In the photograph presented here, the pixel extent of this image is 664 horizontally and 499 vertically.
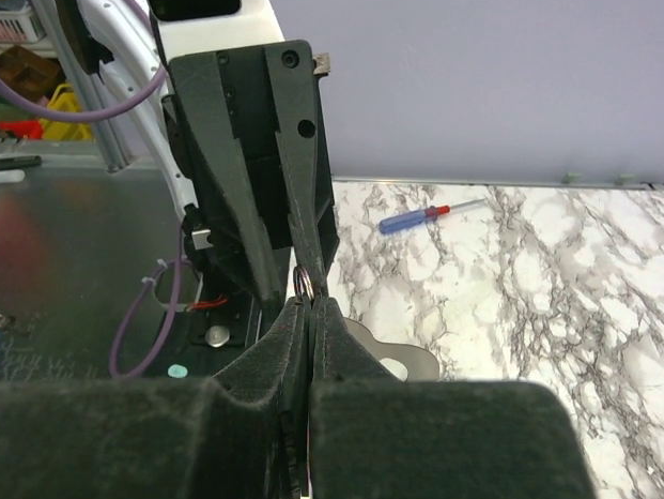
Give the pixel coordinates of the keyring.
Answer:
[305, 280]

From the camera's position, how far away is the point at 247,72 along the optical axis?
18.9 centimetres

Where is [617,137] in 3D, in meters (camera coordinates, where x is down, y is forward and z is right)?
(-0.199, 0.736, 0.507)

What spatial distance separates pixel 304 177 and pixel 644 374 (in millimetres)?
541

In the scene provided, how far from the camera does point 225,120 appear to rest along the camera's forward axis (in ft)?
0.59

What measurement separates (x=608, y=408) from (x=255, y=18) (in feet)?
1.75

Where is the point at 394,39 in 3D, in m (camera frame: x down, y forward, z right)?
(-0.311, 0.619, 0.092)

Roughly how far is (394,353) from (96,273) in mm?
428

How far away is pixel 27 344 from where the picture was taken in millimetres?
515

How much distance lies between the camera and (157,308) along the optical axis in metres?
0.55

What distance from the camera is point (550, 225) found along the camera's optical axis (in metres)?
0.67

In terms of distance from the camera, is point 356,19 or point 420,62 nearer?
point 356,19

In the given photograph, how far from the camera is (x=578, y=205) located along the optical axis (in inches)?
27.94

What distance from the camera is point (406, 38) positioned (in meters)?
0.62

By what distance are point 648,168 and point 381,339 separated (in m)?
0.65

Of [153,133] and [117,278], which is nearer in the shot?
[153,133]

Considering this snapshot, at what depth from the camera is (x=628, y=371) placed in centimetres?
50.4

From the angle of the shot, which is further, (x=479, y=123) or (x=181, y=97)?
(x=479, y=123)
